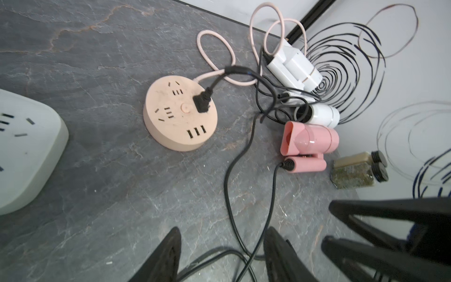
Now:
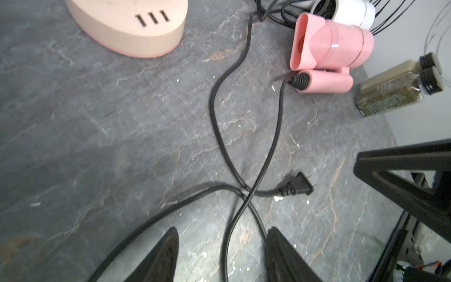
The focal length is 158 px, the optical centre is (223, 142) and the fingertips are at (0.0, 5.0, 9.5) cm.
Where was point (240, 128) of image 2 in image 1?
[244, 201]
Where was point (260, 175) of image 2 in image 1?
[258, 243]
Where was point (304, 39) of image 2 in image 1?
[290, 137]
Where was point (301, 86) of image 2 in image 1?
[289, 168]
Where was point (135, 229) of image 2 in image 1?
out of view
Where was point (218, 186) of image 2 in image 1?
[227, 251]
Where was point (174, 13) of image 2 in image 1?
[208, 126]
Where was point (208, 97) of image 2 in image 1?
[223, 177]
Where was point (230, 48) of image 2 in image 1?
[239, 139]
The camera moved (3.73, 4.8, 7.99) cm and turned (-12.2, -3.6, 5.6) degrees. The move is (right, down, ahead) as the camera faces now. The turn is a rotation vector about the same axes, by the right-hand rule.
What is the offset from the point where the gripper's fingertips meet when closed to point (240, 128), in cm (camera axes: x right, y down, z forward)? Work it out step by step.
Same point in image 1: (244, 201)
Lens distortion: small, but non-square pixels can throw off triangulation
Depth ≈ 20.2 cm
Right of the camera = (x - centre x) × depth / focal length = (240 - 223) × 20.2 / 158 = 2.2 cm
Down from the camera = (y - centre y) × depth / focal length = (128 - 142) × 20.2 / 158 = -1.8 cm
Offset = (right, down, depth) - fingertips = (2.2, -1.8, 20.2) - (0.0, 5.0, 9.5) = (2.2, -6.8, 10.7) cm
Would closing now pinch that exact spot? no
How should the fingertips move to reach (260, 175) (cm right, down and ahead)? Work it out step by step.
Same point in image 1: (258, 243)
Lens distortion: small, but non-square pixels can throw off triangulation
Depth ≈ 17.2 cm
Right of the camera ≈ 4.0 cm
Down from the camera ≈ 3.4 cm
Offset = (right, down, depth) - fingertips = (4.0, 3.4, 17.2) - (0.0, 5.0, 9.5) = (4.0, -1.6, 7.7) cm
Would closing now pinch that exact spot? no
